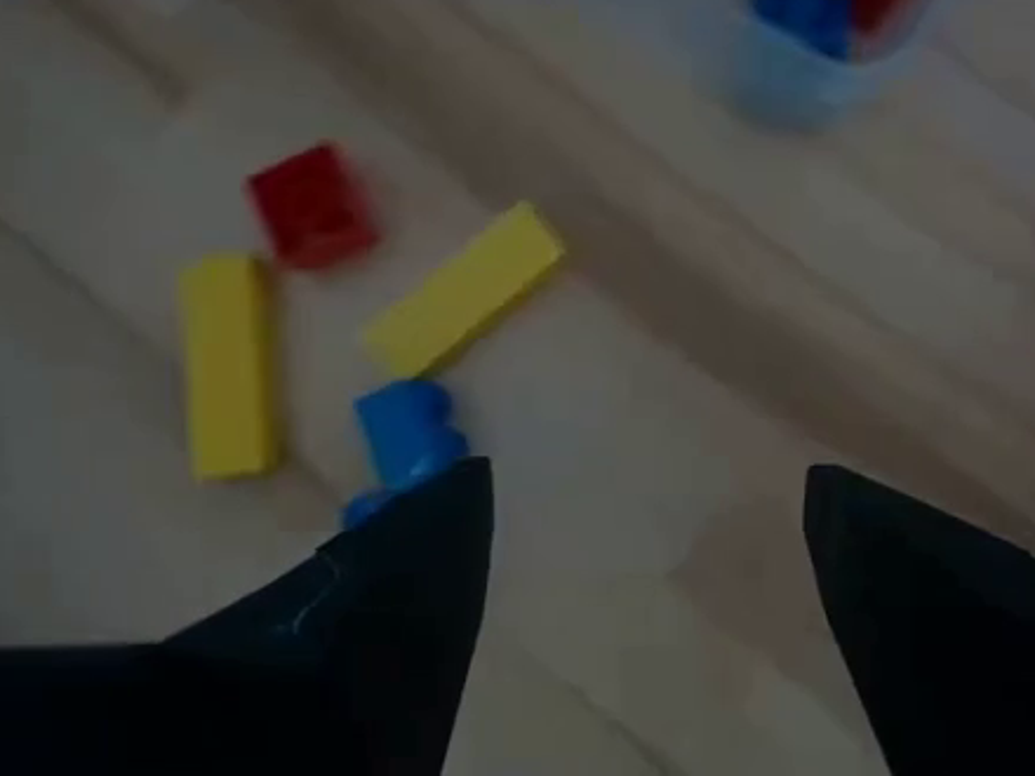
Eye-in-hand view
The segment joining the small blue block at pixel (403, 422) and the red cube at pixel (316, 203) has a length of 7.9 cm.
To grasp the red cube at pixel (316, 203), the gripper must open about 3.4 cm.
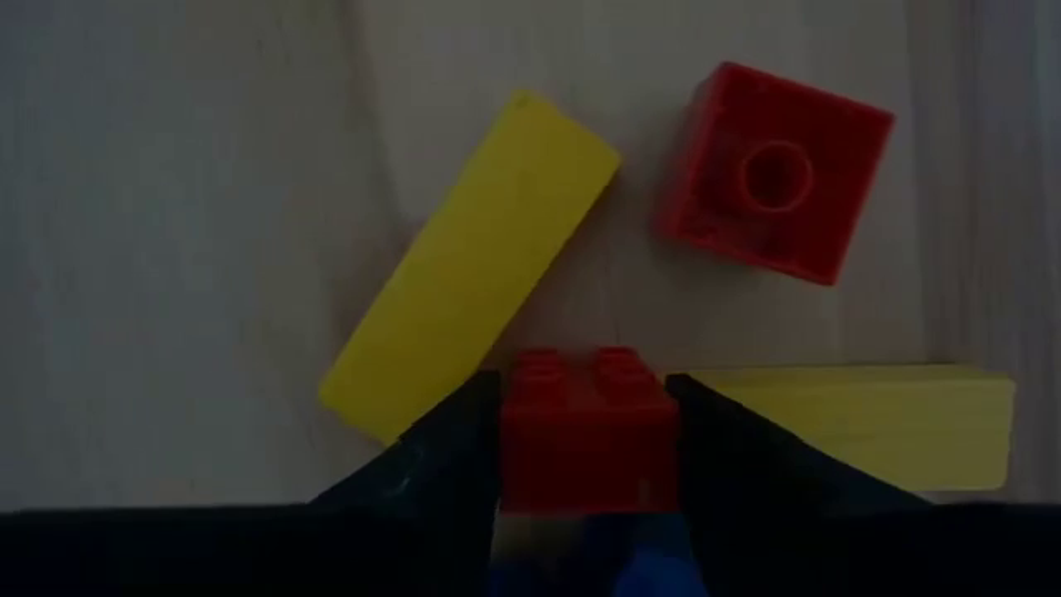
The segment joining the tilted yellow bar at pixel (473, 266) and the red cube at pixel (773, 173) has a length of 5.4 cm.
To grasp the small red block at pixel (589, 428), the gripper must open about 2.8 cm.
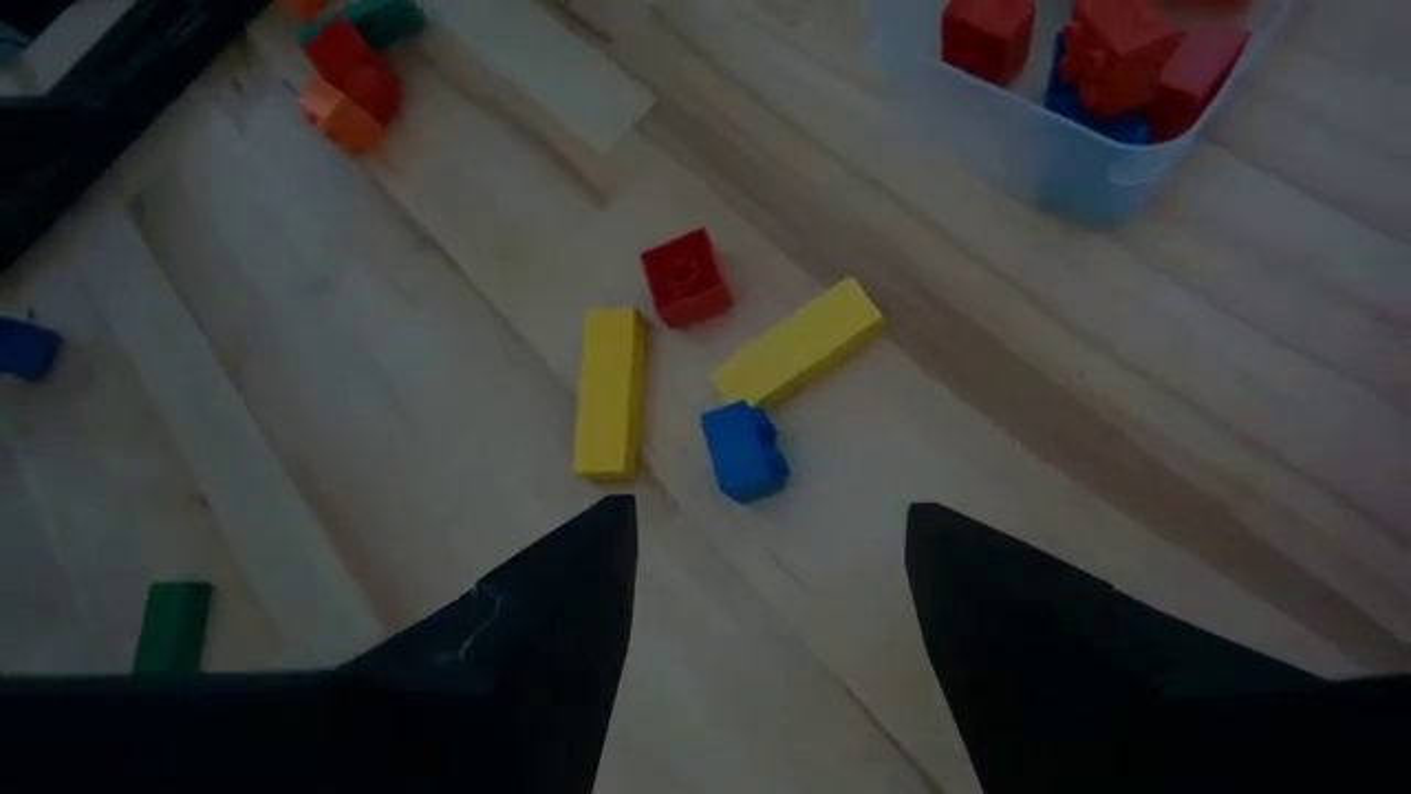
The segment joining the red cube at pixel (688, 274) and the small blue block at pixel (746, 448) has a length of 8.8 cm.
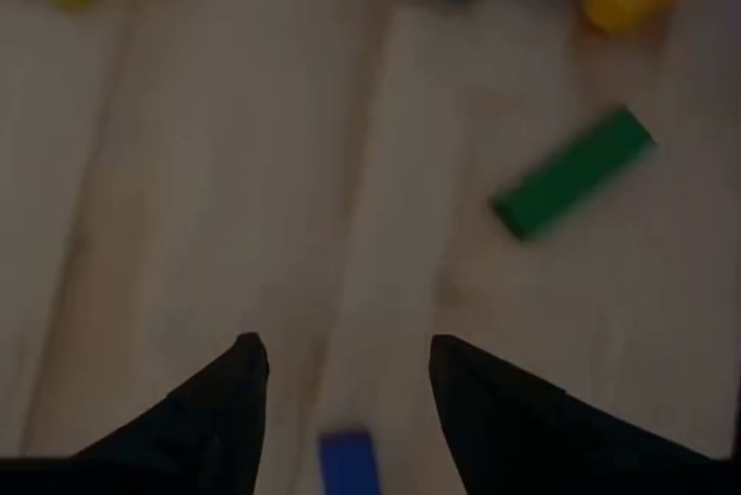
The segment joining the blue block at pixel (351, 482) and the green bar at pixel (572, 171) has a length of 17.4 cm.
